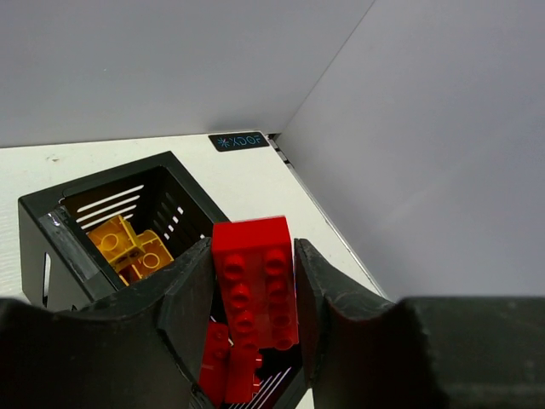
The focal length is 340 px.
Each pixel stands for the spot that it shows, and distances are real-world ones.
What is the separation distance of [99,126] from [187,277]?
0.349 metres

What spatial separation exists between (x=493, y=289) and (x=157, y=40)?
0.497 metres

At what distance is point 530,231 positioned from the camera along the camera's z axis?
0.391m

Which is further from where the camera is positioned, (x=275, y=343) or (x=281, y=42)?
(x=281, y=42)

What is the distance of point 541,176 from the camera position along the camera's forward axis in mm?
375

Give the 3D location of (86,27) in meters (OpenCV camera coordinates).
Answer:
(-0.155, -0.156, 0.286)

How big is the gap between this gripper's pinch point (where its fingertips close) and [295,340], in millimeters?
47

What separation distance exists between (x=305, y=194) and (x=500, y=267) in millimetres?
277

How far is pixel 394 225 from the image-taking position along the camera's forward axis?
0.505m

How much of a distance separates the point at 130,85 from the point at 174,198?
0.591 ft

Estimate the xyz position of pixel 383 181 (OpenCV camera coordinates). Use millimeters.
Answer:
(178, -40, 504)

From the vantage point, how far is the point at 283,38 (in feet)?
1.411

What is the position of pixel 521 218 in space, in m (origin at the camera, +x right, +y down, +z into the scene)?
(0.305, 0.013, 0.395)

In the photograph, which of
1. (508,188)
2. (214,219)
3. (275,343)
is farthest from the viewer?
(508,188)

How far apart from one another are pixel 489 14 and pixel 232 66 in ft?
0.995

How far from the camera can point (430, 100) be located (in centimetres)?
43.9

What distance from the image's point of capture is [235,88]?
45.9cm

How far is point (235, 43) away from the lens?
1.289 ft

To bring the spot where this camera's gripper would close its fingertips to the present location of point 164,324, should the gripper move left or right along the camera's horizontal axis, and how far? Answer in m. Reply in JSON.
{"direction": "left", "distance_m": 0.017}

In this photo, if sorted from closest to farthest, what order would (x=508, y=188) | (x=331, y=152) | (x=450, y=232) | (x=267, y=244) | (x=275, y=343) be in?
(x=267, y=244), (x=275, y=343), (x=508, y=188), (x=450, y=232), (x=331, y=152)

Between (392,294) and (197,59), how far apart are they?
0.440 m

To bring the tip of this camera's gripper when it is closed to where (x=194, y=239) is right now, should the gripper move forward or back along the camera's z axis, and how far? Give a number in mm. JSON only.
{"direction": "forward", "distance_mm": 109}

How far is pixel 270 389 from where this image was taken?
0.694ft

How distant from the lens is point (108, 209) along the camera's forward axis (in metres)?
0.241

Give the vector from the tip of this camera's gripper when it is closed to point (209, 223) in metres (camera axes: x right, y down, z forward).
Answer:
(-0.035, -0.005, 0.090)

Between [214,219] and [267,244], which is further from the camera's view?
[214,219]

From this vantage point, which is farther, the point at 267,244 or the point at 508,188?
the point at 508,188
